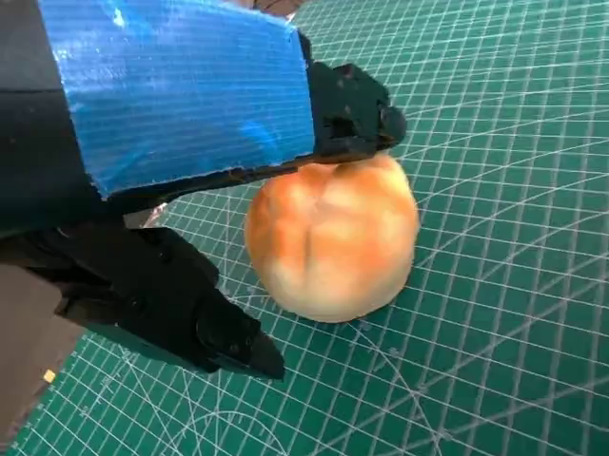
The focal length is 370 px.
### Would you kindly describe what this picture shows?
A black robot gripper with blue tape on it is next to a round, golden-brown bread roll on a green cutting mat with white grid lines.

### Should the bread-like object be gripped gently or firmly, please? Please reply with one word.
Gently

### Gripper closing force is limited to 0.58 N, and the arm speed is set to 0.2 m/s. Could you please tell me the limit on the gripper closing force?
The gripper closing force is limited to 0.58 N.

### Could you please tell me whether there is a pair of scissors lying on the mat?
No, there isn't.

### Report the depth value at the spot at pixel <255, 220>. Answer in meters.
0.149

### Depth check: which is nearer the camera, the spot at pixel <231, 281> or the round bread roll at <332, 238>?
round bread roll at <332, 238>

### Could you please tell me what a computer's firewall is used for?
Blocking unwanted network traffic

